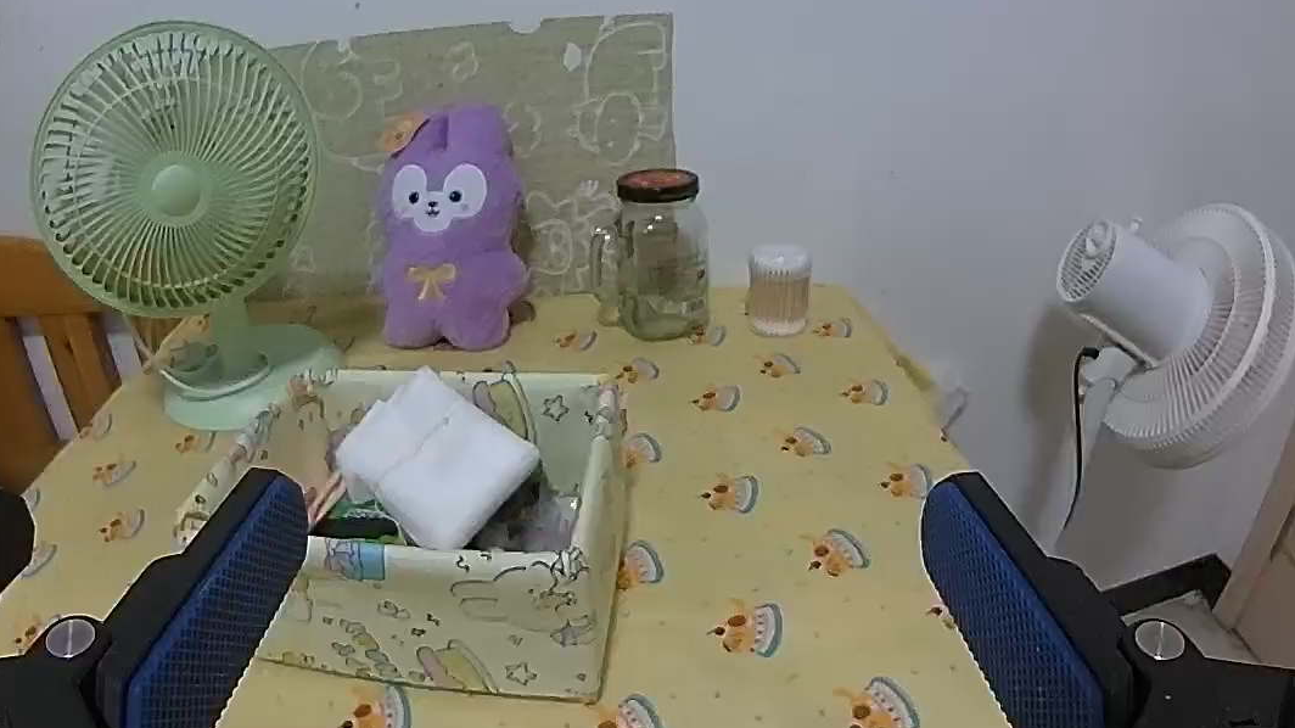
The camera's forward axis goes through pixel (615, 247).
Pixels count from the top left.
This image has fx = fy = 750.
Give the white fan's coordinates in the camera frame, in metres, with axes x right, y down, z forward.
(0.590, 0.042, 0.588)
Assuming the axes x right, y down, z forward, what is the location of the plush in metres relative to the camera?
(-0.144, -0.065, 0.663)
